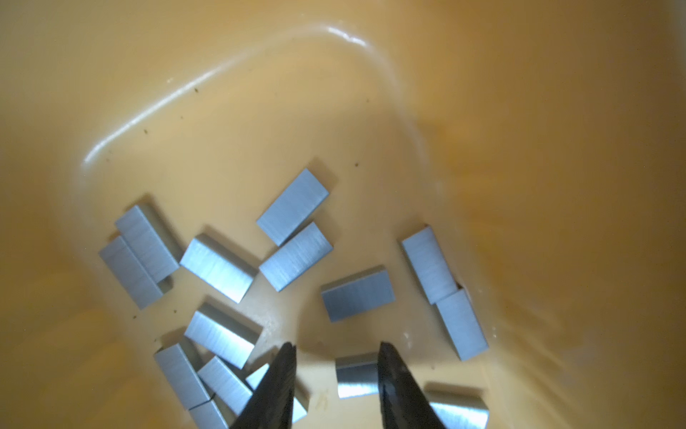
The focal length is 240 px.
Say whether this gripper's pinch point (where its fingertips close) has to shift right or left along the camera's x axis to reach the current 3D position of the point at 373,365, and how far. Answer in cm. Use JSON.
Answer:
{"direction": "right", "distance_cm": 1.7}

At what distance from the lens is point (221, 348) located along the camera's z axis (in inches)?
3.87

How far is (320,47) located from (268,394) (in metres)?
0.106

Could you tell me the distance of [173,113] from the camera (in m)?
0.091

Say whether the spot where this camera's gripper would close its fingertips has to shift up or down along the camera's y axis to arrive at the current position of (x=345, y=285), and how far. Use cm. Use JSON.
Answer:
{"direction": "up", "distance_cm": 2.5}

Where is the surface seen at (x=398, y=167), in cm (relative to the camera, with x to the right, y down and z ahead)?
(2.4, -1.7, 9.2)

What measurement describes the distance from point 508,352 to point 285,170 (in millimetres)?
116

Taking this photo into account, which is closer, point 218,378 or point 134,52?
point 134,52

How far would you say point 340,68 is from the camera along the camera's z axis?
8.8 centimetres

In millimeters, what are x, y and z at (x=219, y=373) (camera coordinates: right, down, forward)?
(-47, 61, 100)

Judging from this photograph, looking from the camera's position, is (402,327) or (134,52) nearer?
(134,52)

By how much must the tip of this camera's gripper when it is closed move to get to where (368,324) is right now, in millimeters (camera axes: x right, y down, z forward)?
(15, -8, 7)

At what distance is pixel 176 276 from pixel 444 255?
0.358ft

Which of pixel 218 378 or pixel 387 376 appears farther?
pixel 218 378

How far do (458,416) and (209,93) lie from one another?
0.158m

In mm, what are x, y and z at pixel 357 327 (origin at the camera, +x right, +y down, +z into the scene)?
(10, 44, 101)

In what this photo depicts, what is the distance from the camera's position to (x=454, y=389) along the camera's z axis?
105 mm

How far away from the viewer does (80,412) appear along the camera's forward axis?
79 mm

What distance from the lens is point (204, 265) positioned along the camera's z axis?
0.094 metres

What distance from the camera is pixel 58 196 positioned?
9.1 centimetres

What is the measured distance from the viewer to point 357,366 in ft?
0.327

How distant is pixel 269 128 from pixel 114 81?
48mm

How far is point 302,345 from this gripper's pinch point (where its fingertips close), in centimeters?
1.5

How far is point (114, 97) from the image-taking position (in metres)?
0.080

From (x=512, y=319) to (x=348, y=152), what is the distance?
8.7 centimetres
